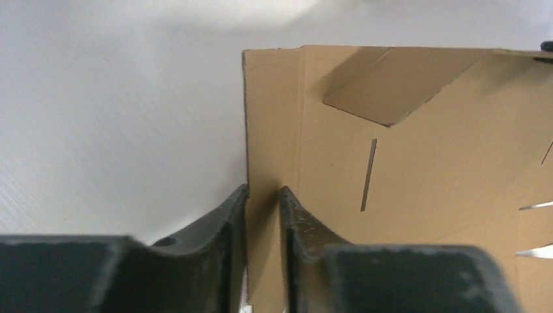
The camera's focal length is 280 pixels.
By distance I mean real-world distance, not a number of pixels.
How much distance lies between the point at (356, 62) and the point at (362, 164), point to point? -> 70 mm
What is the depth value of the point at (99, 124)? -> 160 mm
What's the depth of the point at (356, 62) in this frame? -> 169 mm
How far into the scene is the point at (359, 224), counting from the camera? -> 217 mm
i need the depth for the point at (239, 89) -> 197 mm
